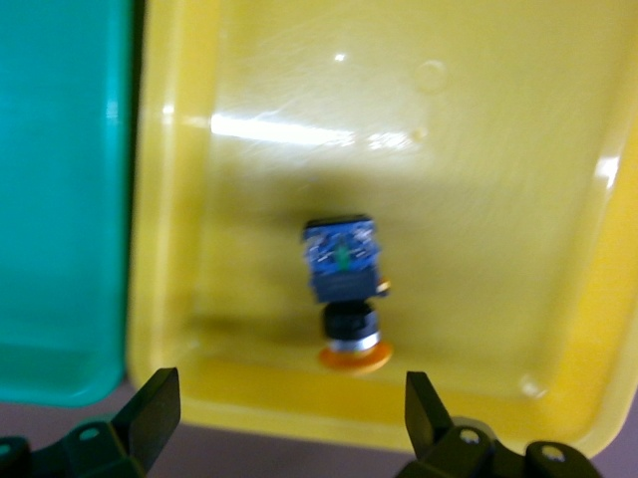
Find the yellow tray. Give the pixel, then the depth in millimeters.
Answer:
[468, 198], 208 millimeters

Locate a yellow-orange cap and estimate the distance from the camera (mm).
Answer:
(356,359), 197 mm

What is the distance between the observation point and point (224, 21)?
19.1 cm

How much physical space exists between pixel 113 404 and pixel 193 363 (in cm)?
6.5

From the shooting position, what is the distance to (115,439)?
104mm

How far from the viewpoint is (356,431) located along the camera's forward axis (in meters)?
0.209

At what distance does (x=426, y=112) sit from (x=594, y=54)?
8.9 cm

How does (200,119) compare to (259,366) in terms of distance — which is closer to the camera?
(200,119)

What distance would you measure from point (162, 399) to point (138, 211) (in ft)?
0.301

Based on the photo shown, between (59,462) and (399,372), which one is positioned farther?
(399,372)

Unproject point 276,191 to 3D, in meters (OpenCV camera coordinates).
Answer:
(-0.024, -0.027, 0.209)

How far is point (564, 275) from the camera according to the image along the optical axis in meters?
0.217

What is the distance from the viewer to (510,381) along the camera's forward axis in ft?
0.757

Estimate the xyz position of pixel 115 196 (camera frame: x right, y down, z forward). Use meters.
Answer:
(-0.101, -0.022, 0.188)

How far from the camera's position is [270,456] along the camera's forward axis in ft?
0.792

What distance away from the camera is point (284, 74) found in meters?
0.197

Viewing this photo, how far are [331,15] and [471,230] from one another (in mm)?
134

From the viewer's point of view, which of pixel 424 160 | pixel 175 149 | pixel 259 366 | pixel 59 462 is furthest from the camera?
pixel 259 366

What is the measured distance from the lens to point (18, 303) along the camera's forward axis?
0.220m
